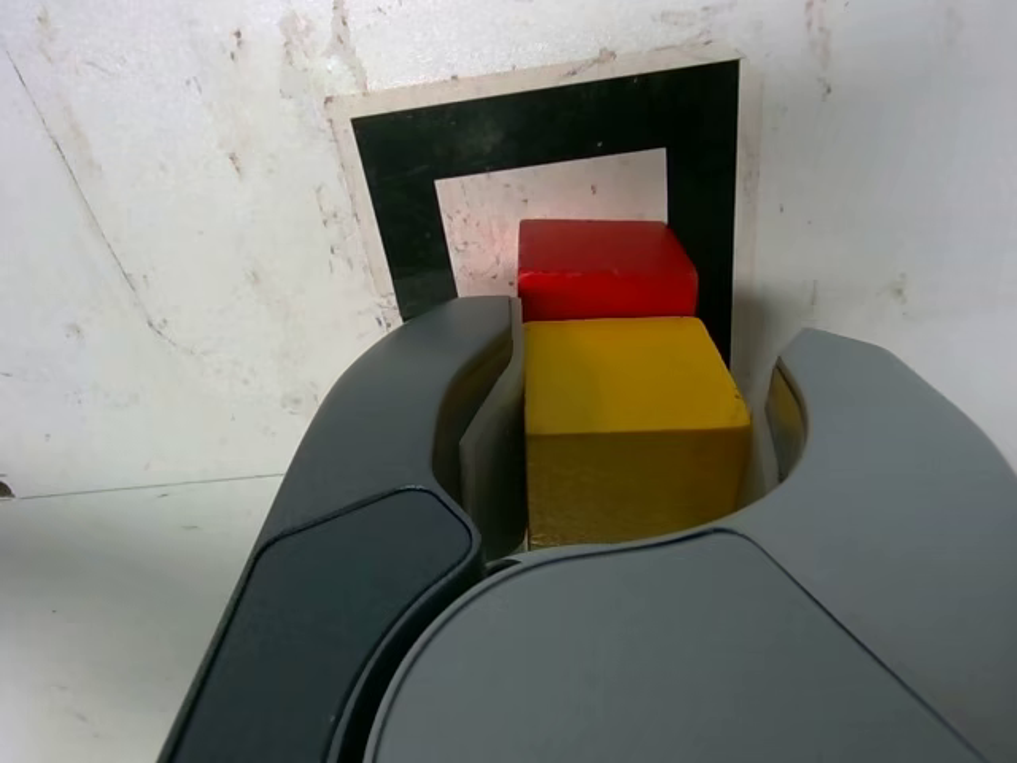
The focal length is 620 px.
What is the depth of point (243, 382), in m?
0.202
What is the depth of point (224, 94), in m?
0.157
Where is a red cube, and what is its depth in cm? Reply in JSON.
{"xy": [583, 269], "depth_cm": 13.8}
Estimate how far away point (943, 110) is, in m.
0.154
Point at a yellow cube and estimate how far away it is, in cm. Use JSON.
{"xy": [606, 390], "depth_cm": 11.3}
